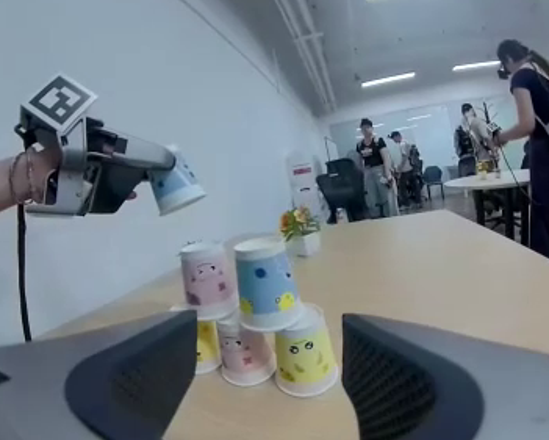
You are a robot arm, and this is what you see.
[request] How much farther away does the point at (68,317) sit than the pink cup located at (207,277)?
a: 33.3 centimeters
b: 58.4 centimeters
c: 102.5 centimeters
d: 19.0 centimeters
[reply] d
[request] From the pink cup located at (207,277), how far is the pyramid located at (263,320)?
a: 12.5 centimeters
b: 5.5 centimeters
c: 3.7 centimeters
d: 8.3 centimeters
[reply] d
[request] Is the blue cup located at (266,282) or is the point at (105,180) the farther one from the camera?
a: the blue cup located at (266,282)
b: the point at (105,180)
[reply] b
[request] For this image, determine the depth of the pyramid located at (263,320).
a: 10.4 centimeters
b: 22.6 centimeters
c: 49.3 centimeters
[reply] b
